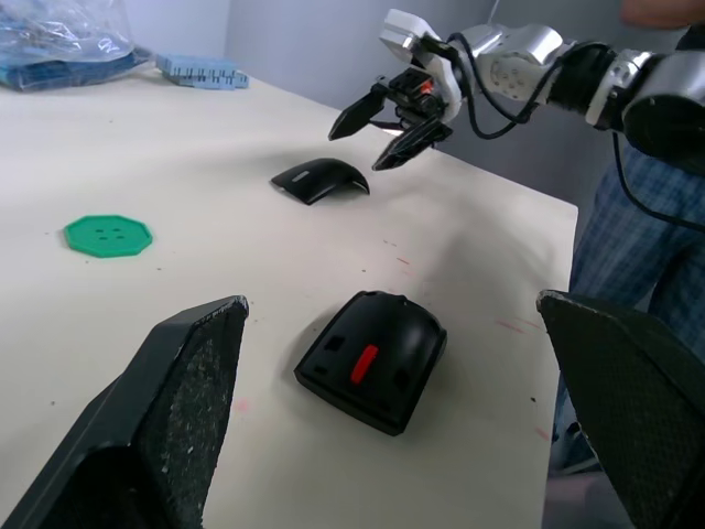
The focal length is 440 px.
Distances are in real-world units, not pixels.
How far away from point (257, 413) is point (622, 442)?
152mm

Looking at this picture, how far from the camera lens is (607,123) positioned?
1.210 feet

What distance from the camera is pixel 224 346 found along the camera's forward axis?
0.285 ft

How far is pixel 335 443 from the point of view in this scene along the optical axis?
7.39 inches

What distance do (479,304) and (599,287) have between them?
0.624 m

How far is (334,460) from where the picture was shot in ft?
0.591

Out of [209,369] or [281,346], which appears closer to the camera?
[209,369]

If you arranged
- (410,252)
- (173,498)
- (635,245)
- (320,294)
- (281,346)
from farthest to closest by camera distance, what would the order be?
(635,245) > (410,252) > (320,294) > (281,346) > (173,498)

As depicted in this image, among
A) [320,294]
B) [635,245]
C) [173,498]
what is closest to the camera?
[173,498]

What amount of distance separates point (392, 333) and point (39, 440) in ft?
0.501

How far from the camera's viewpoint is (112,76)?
607mm

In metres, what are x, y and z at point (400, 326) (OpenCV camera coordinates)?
(0.025, 0.032, 0.228)

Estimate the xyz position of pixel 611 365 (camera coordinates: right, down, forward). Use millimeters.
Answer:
(46, 18, 75)

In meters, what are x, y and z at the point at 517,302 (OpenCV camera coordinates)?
(0.134, 0.030, 0.351)

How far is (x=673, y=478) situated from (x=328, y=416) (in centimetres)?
15.5

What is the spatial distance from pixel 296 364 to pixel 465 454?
0.304 feet

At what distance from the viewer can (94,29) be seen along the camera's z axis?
59.9cm

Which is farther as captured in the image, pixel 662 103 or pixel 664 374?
pixel 662 103

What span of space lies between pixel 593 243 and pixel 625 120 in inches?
21.53

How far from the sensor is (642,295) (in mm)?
822

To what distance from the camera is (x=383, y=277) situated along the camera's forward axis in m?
0.329

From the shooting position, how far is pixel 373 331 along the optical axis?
0.720 feet

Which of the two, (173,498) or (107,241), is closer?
(173,498)
